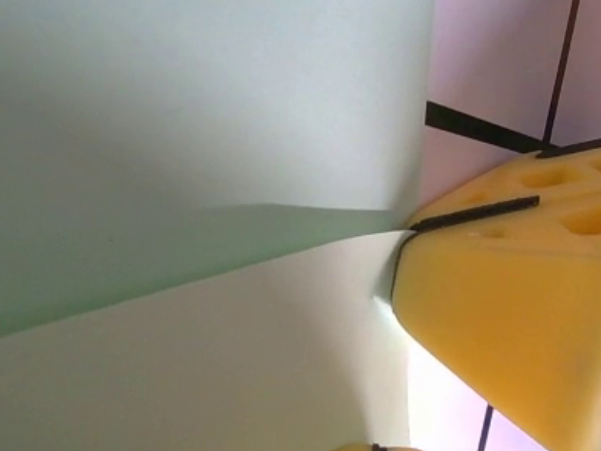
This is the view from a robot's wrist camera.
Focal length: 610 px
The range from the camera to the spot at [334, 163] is 0.087 m.
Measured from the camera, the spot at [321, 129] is 0.083 m away.
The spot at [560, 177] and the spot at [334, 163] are 0.048 m apart.
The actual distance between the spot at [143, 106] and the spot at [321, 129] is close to 0.026 m.
